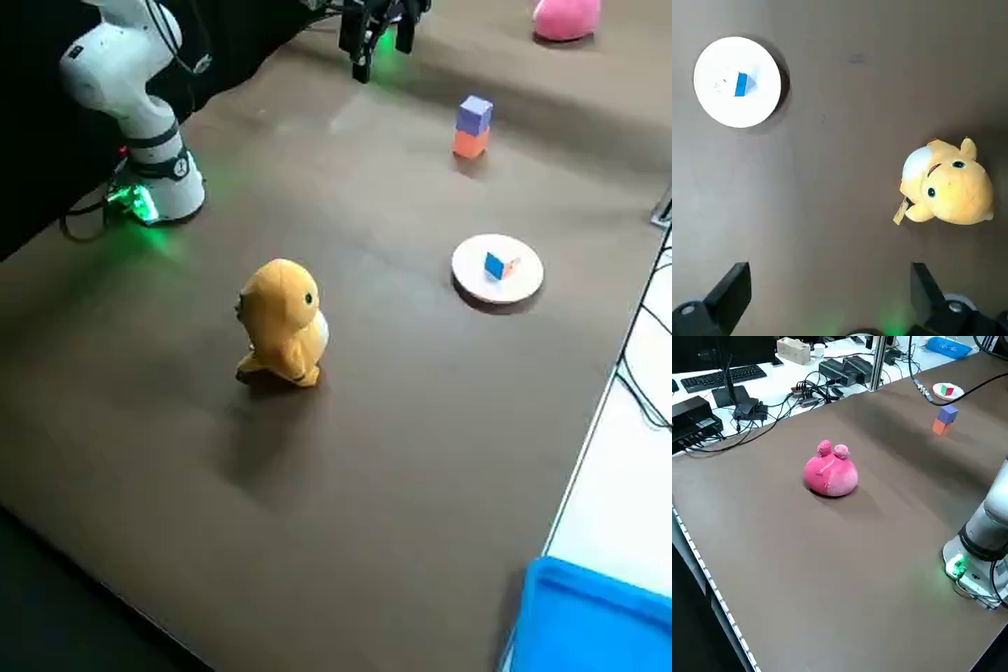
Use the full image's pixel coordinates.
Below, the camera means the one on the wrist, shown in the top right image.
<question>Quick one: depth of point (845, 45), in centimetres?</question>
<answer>The camera is 57.3 cm from point (845, 45).</answer>
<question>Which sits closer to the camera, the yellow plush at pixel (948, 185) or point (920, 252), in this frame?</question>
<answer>The yellow plush at pixel (948, 185) is in front.</answer>
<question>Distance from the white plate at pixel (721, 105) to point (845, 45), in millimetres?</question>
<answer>It's about 296 mm.</answer>
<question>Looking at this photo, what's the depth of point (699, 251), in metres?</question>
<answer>Its depth is about 0.672 m.</answer>
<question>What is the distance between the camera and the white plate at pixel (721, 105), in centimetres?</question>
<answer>That's 59.5 cm.</answer>
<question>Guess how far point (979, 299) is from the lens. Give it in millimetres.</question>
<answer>Point (979, 299) sits about 676 mm away.</answer>
